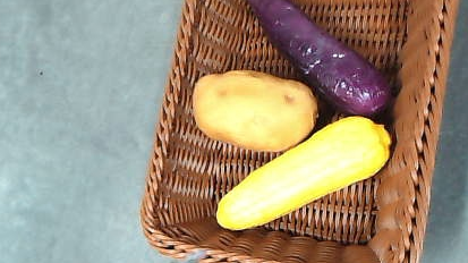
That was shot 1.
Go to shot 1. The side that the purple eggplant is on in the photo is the right.
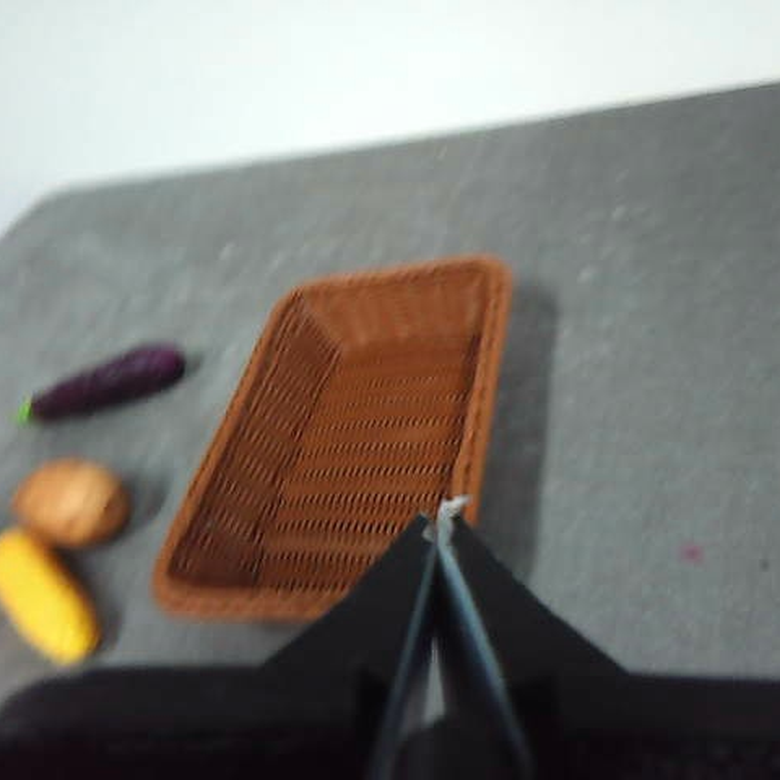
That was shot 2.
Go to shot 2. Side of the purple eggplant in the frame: left.
